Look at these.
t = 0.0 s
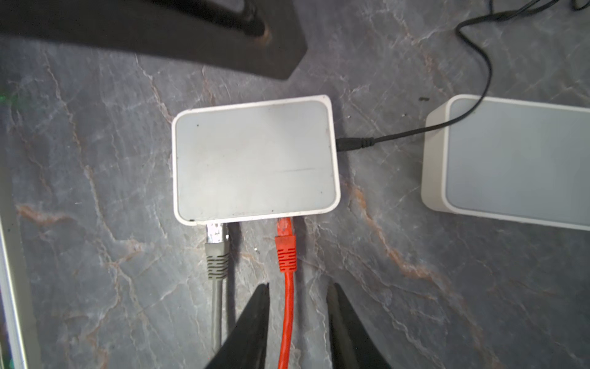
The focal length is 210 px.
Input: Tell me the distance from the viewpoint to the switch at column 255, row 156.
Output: 0.13 m
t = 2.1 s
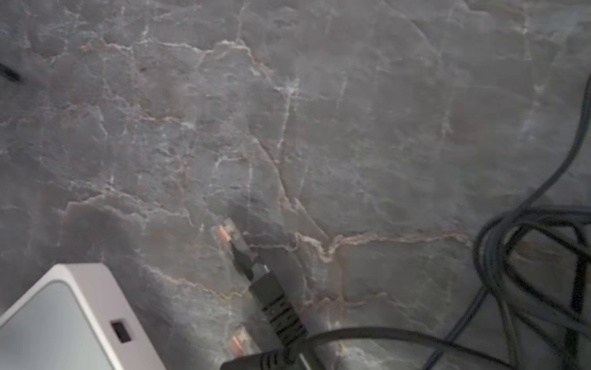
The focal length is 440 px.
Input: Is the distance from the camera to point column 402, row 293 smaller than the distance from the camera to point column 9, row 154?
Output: Yes
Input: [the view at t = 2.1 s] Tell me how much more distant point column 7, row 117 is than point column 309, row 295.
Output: 0.04 m
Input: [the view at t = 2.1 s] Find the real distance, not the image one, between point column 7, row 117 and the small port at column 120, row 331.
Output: 0.10 m
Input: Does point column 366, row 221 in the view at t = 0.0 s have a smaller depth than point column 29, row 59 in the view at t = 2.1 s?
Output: Yes
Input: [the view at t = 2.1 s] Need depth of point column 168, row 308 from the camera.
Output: 0.15 m
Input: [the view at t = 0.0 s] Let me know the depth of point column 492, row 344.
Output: 0.14 m
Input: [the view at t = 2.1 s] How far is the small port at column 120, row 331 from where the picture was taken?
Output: 0.15 m
